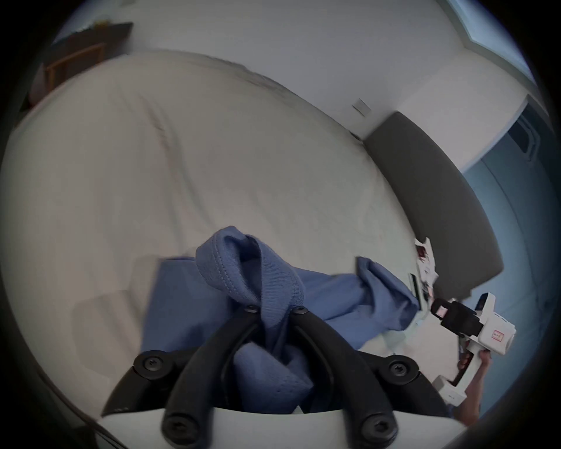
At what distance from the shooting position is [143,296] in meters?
0.107

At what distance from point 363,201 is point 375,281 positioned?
0.304 m

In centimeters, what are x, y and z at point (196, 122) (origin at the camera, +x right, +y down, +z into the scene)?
(-17.1, -20.9, 26.6)

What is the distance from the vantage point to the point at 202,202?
195 mm

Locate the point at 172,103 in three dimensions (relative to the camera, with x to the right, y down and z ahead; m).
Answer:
(-0.249, -0.282, 0.260)

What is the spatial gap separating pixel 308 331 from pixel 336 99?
4.929 ft

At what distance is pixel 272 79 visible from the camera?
88.4 centimetres

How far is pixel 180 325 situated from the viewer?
11.0 cm

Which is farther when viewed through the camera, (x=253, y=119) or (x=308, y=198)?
(x=253, y=119)

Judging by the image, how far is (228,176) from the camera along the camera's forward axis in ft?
0.789

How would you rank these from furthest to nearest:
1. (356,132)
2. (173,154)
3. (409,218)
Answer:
(356,132) > (409,218) > (173,154)

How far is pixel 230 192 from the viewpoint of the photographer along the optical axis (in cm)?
22.7

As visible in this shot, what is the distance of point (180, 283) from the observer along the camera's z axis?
0.129 metres

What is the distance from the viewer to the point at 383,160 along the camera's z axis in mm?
1108

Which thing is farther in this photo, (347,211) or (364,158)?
(364,158)

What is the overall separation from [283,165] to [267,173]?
6.2cm

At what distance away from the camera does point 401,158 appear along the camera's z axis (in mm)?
963

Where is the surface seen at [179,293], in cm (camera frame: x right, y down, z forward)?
(-9.2, 6.1, 12.4)

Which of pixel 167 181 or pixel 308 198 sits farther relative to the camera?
pixel 308 198

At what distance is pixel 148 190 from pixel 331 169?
0.467 m

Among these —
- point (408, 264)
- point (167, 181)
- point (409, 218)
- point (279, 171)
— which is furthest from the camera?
point (409, 218)

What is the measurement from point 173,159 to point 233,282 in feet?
0.689

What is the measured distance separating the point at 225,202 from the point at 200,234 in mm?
59
